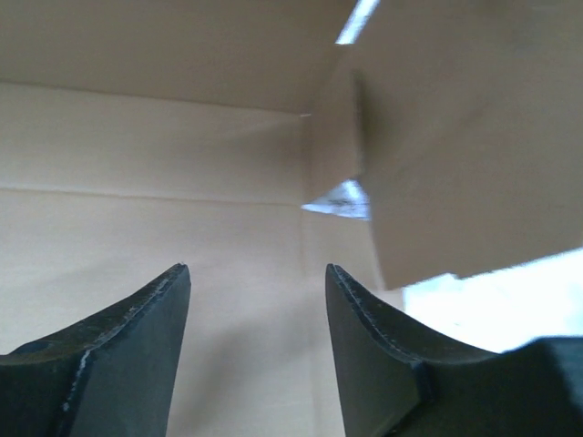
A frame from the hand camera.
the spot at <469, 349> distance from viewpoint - 0.074 meters.
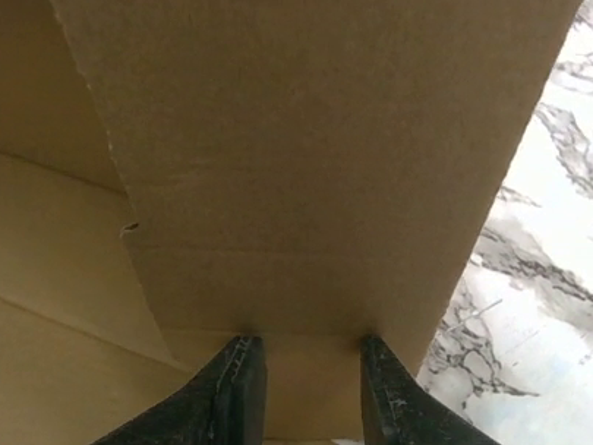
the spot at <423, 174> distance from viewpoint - 0.097 meters.
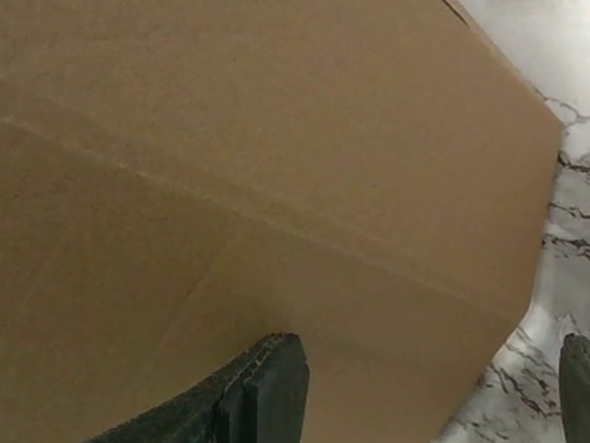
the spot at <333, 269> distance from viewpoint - 0.151 meters.
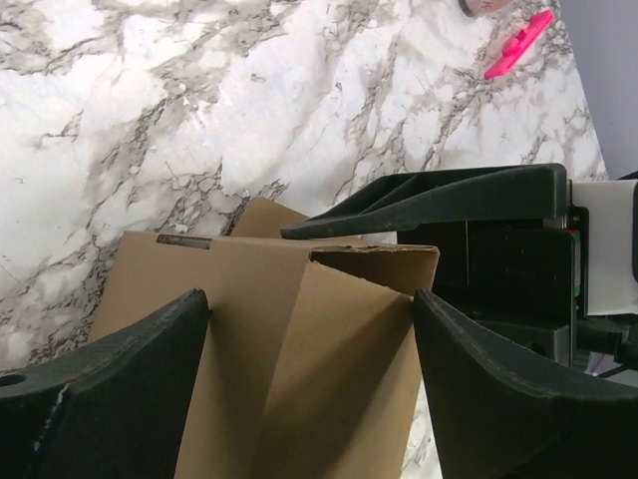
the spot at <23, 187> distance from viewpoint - 0.242 meters.
